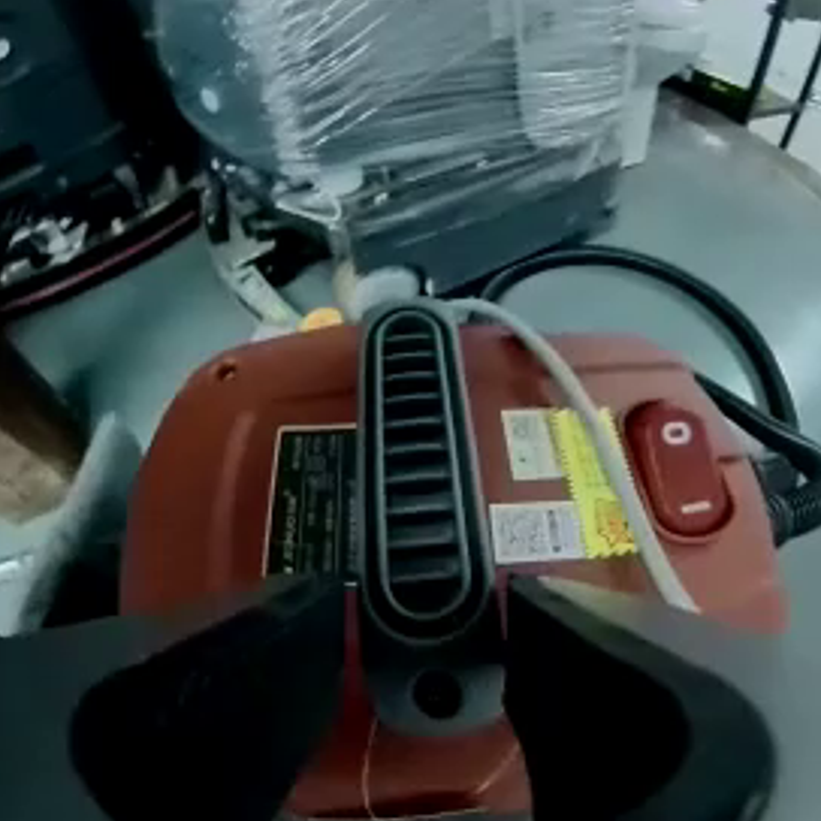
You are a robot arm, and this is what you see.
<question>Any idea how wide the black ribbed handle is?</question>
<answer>30 millimetres</answer>
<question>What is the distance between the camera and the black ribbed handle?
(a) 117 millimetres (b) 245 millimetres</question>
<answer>(a)</answer>
